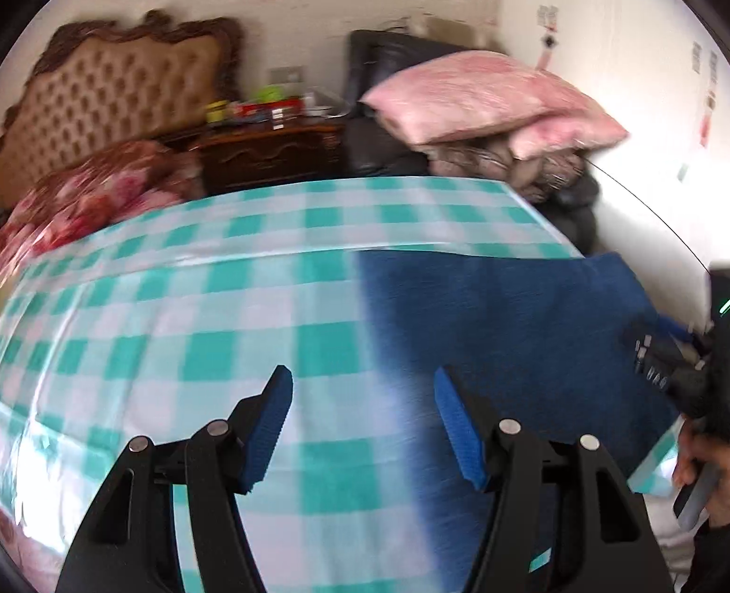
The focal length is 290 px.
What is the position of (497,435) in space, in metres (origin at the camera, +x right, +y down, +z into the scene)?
(0.038, 0.040, 0.070)

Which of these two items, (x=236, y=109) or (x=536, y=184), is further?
(x=236, y=109)

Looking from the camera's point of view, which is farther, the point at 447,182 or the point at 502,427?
the point at 447,182

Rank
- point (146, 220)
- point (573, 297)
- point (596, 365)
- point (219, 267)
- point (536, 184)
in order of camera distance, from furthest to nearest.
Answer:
point (536, 184)
point (146, 220)
point (219, 267)
point (573, 297)
point (596, 365)

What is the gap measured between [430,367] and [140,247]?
1.490 feet

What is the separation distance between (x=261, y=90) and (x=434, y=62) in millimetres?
786

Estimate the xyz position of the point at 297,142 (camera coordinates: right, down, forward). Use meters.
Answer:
(-0.247, -0.561, 0.931)

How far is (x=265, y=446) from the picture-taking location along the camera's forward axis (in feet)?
0.259

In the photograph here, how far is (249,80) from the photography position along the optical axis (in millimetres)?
1006

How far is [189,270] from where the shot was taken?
31.8 cm

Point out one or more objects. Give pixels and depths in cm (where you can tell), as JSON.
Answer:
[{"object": "tabletop", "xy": [253, 319], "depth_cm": 26.7}, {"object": "headboard", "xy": [116, 98]}]

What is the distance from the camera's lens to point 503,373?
197mm

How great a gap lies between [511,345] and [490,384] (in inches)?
1.61

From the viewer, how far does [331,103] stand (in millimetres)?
1038

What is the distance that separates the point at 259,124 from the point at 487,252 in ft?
3.394

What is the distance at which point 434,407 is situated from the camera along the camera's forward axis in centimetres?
18.5

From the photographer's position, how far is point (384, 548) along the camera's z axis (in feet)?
0.443

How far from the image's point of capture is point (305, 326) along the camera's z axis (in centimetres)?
26.2
